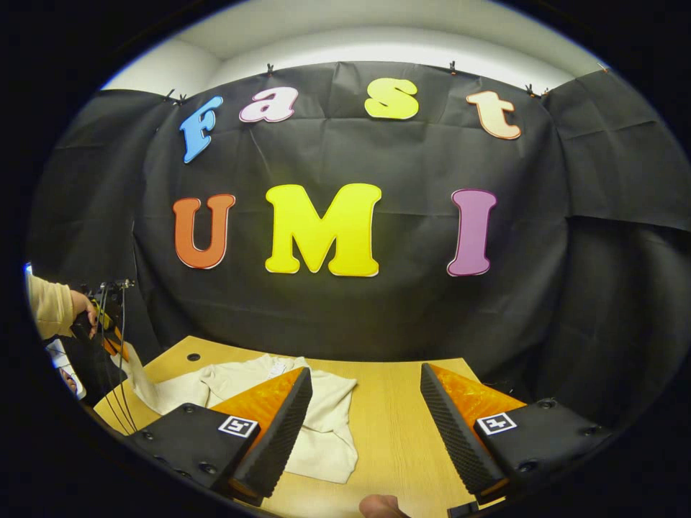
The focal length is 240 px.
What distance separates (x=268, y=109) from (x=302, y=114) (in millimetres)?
168

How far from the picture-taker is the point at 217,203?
740 millimetres

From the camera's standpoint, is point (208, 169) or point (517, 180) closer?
point (517, 180)

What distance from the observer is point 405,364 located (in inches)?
28.61

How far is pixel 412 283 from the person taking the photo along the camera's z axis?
0.706 m

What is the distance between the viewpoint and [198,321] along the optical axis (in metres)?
0.817

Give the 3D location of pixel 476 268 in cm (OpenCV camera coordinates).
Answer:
(43.6, 3.5, 67.9)

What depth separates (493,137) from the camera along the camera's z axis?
0.613m

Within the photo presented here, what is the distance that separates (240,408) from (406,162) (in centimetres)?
78.5

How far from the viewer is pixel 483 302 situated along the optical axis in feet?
2.291

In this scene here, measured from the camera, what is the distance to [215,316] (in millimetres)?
798

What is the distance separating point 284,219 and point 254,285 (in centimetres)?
28.3

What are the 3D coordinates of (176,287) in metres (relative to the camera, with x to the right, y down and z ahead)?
(-0.745, 0.132, 0.804)

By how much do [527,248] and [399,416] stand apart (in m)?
0.757

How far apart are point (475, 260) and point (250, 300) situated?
79.7 centimetres

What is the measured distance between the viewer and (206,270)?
0.775m

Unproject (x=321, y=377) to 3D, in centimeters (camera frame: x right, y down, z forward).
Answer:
(-8.5, 42.4, 64.2)

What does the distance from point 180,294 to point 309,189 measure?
745 millimetres

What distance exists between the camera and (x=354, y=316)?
74.3cm
